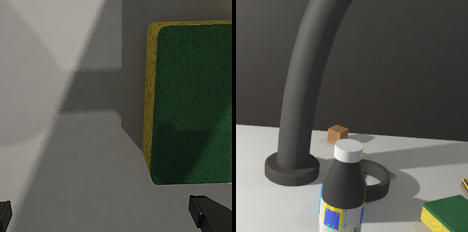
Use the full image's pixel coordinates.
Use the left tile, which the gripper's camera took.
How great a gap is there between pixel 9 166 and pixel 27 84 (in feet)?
0.166

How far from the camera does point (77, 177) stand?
16.2 cm

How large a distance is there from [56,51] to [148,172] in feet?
0.282

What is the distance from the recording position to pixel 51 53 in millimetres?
134

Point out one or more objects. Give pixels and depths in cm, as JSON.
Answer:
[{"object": "sponge", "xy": [206, 101], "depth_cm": 11.9}]

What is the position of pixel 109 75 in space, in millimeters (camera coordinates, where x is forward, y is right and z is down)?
(141, -3, -21)

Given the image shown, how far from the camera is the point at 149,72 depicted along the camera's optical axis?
0.424ft

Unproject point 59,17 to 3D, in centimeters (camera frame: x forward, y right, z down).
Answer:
(12.9, -2.6, -4.6)

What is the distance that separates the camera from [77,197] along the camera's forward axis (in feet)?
0.551

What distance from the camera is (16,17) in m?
0.127

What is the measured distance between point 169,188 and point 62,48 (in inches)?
4.03

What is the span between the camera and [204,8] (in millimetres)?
133

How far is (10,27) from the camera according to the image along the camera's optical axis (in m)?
0.128

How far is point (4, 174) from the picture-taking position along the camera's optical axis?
158 mm
